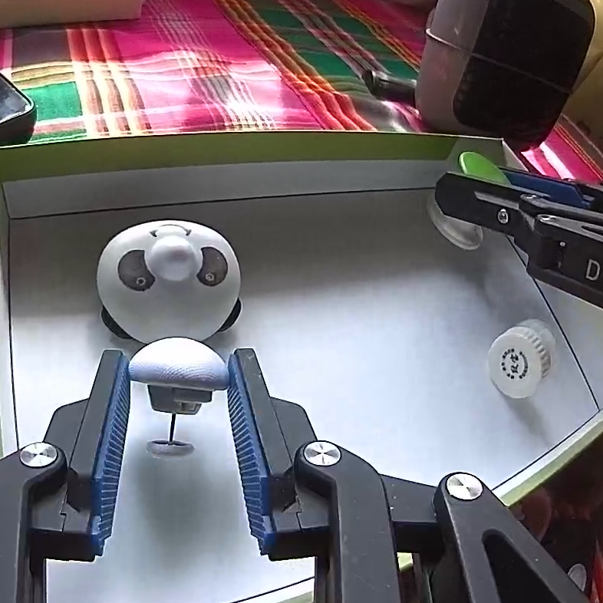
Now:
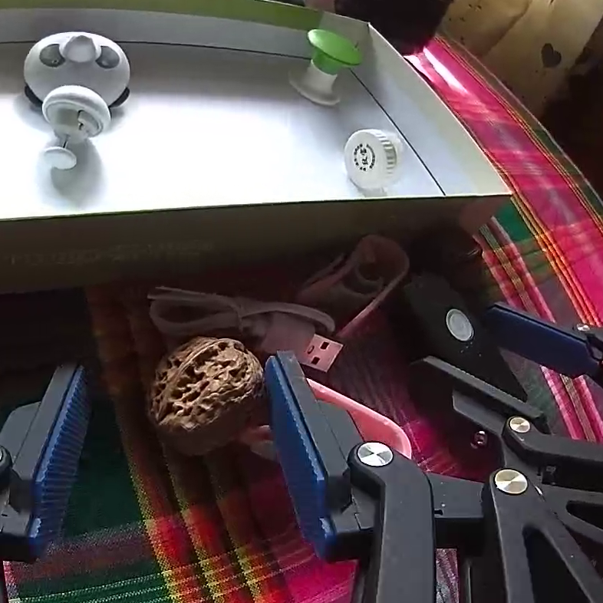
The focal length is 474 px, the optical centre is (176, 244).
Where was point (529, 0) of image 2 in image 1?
out of view
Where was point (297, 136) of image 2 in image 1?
[435, 335]
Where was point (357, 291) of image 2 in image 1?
hidden
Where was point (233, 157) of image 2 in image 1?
[370, 388]
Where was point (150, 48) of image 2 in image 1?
[256, 204]
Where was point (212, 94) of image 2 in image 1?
[337, 281]
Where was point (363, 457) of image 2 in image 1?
on the gripper
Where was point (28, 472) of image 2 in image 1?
on the gripper
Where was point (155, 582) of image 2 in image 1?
out of view
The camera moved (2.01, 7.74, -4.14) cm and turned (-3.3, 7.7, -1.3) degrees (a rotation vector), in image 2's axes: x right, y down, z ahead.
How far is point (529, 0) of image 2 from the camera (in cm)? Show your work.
Match in image 1: out of view, so can't triangulate
Depth by eye ≈ 54.8 cm
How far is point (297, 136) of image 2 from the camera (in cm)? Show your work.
Match in image 1: (435, 335)
Lens distortion: too large to triangulate
Depth by eye ≈ 21.7 cm
